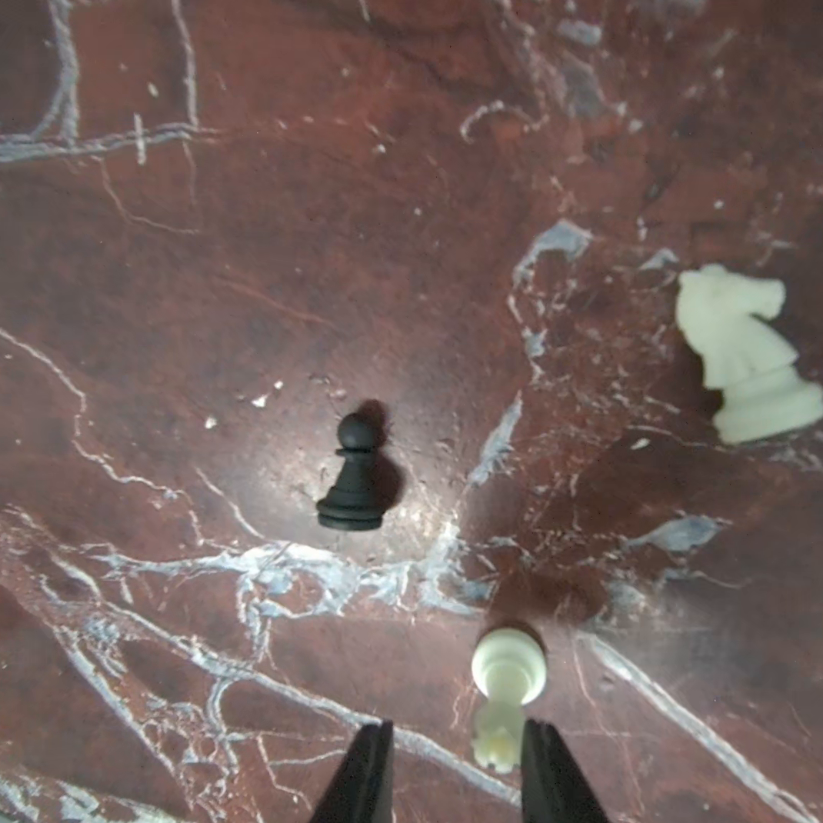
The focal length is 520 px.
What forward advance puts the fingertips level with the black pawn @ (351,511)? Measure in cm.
about 3.3 centimetres
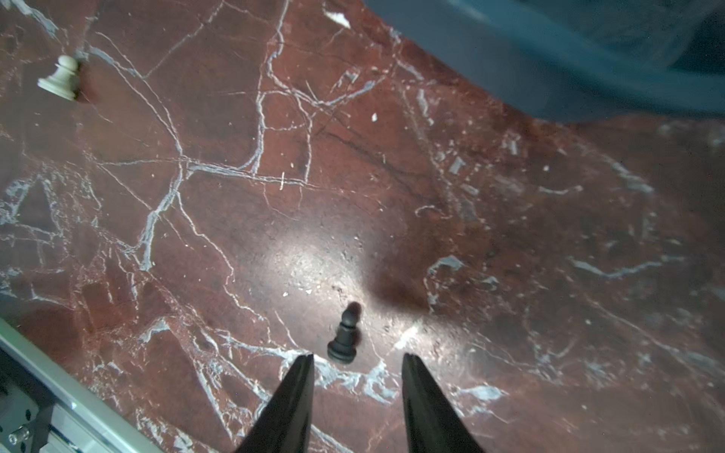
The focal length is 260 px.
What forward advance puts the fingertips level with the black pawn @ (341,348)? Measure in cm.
about 2.8 centimetres
